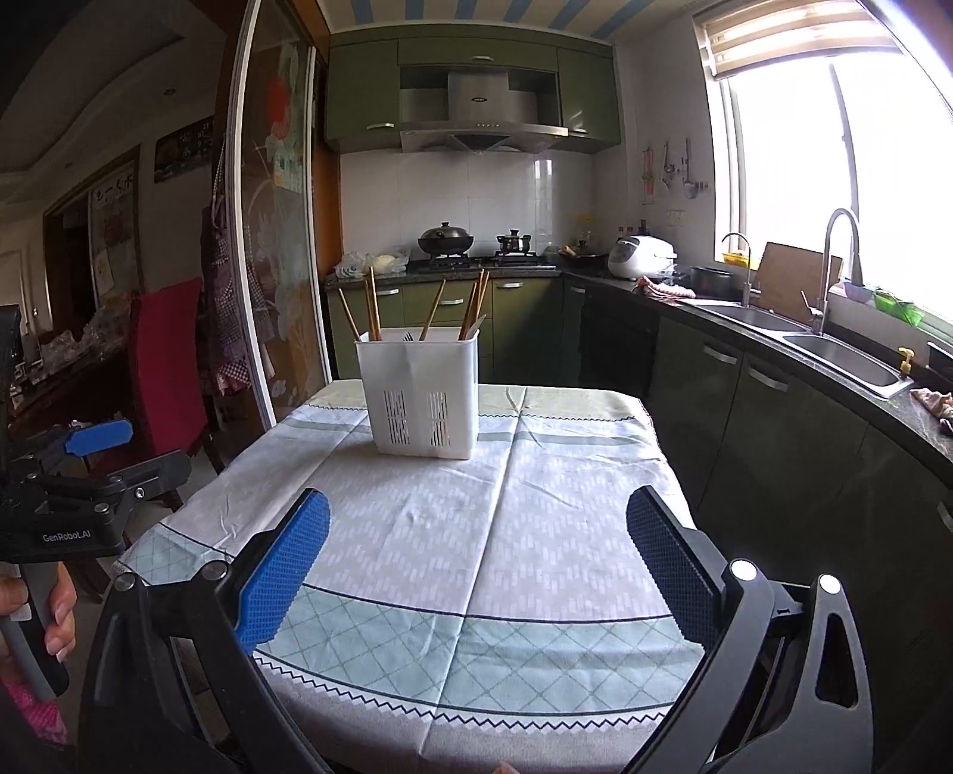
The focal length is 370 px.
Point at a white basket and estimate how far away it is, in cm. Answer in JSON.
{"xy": [418, 385], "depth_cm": 42.6}
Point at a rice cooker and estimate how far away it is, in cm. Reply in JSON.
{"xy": [637, 256], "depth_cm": 145.9}
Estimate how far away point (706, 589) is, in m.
0.063
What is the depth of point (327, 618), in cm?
24.7
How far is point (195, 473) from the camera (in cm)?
152.5
